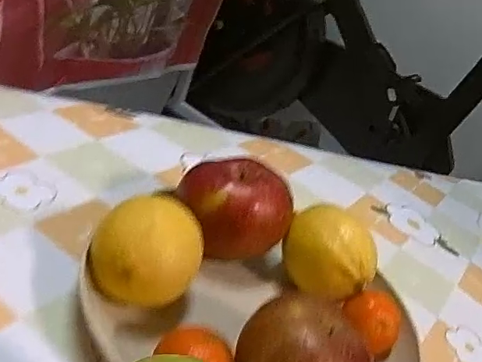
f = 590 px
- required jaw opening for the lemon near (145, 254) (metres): 0.057
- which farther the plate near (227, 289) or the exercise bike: exercise bike
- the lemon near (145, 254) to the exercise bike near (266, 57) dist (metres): 1.200
